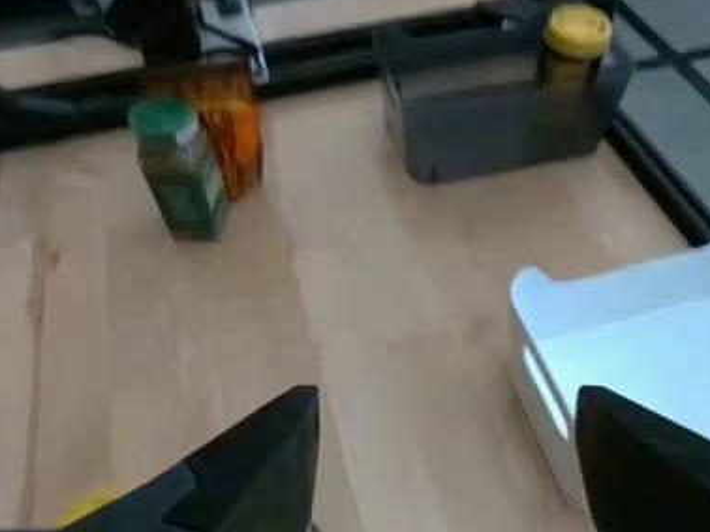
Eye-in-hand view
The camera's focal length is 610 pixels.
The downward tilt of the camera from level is 50°.
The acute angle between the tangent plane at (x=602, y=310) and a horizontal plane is 84°.
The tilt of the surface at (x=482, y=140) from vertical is 2°.
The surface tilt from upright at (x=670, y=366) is 88°.
